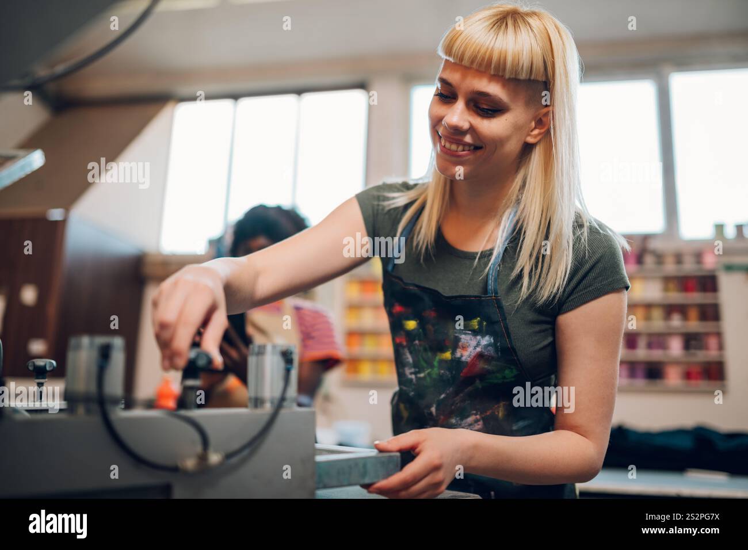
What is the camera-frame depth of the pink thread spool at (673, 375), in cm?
360.0
